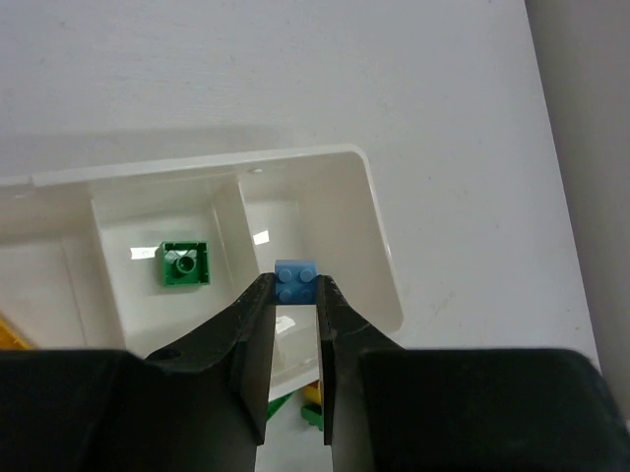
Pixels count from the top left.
- real distance the small green square brick at [182, 260] to the light blue lego at [296, 287] (inches): 5.9
- the small green square brick at [182, 260] measured width (inches): 1.3
- sensor-to-small green square brick at [182, 260] distance (inches): 10.7
